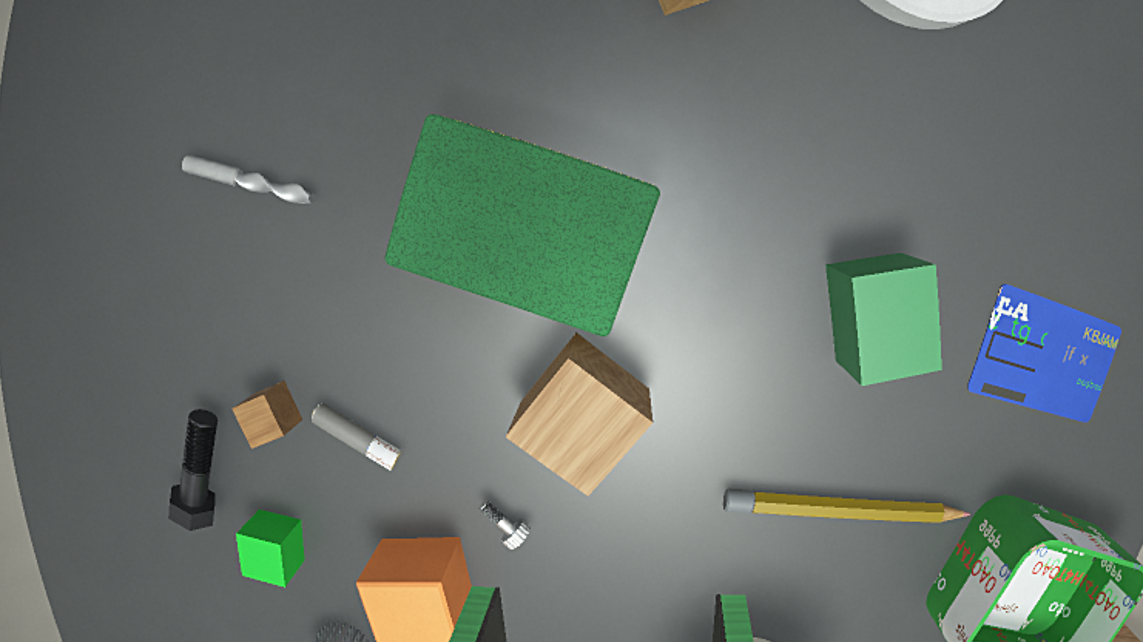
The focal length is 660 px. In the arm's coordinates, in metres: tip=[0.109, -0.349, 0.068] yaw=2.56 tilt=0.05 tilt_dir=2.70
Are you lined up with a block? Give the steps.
Block: at (582, 415)
Spot straight below the gripper: (614, 435)
Error right in the picture ≈ -0.012 m
Error up in the picture ≈ 0.009 m
Picture right, in the arm's axes = (cos(yaw), sin(yaw)) = (cos(2.56), sin(2.56)) = (-0.836, 0.549)
Picture up, in the arm's axes = (-sin(yaw), cos(yaw)) = (-0.549, -0.836)
Move = error right × picture right + error up × picture up = -0.012 × (-0.836, 0.549) + 0.009 × (-0.549, -0.836) = (0.005, -0.014) m
Target = tip + move = (0.109, -0.349) + (0.005, -0.014) = (0.114, -0.363) m
Length of the move = √(0.005² + (-0.014)²) = 0.015 m
Lined up (within 0.02 m)? 0.015 < 0.02, so yes
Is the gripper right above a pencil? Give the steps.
Pencil: at (836, 506)
Spot straight below the gripper: (614, 435)
Error right in the picture ≈ 0.102 m
Error up in the picture ≈ -0.049 m
Picture right, in the arm's axes = (cos(yaw), sin(yaw)) = (cos(2.56), sin(2.56)) = (-0.836, 0.549)
Picture up, in the arm's axes = (-sin(yaw), cos(yaw)) = (-0.549, -0.836)
Move = error right × picture right + error up × picture up = 0.102 × (-0.836, 0.549) + (-0.049) × (-0.549, -0.836) = (-0.058, 0.097) m
Target = tip + move = (0.109, -0.349) + (-0.058, 0.097) = (0.051, -0.252) m
Length of the move = √((-0.058)² + 0.097²) = 0.113 m
Lined up (within 0.02 m)? 0.113 ≥ 0.02, so no
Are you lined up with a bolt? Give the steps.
Bolt: at (506, 525)
Spot straight below the gripper: (614, 435)
Error right in the picture ≈ -0.050 m
Error up in the picture ≈ -0.057 m
Picture right, in the arm's axes = (cos(yaw), sin(yaw)) = (cos(2.56), sin(2.56)) = (-0.836, 0.549)
Picture up, in the arm's axes = (-sin(yaw), cos(yaw)) = (-0.549, -0.836)
Move = error right × picture right + error up × picture up = -0.050 × (-0.836, 0.549) + (-0.057) × (-0.549, -0.836) = (0.073, 0.020) m
Target = tip + move = (0.109, -0.349) + (0.073, 0.020) = (0.182, -0.329) m
Length of the move = √(0.073² + 0.020²) = 0.076 m
Lined up (within 0.02 m)? 0.076 ≥ 0.02, so no
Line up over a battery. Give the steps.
Battery: at (355, 435)
Spot straight below the gripper: (614, 435)
Error right in the picture ≈ -0.118 m
Error up in the picture ≈ -0.014 m
Picture right, in the arm's axes = (cos(yaw), sin(yaw)) = (cos(2.56), sin(2.56)) = (-0.836, 0.549)
Picture up, in the arm's axes = (-sin(yaw), cos(yaw)) = (-0.549, -0.836)
Move = error right × picture right + error up × picture up = -0.118 × (-0.836, 0.549) + (-0.014) × (-0.549, -0.836) = (0.106, -0.053) m
Target = tip + move = (0.109, -0.349) + (0.106, -0.053) = (0.215, -0.402) m
Length of the move = √(0.106² + (-0.053)²) = 0.119 m
Already lined up (within 0.02 m)? 0.119 ≥ 0.02, so no
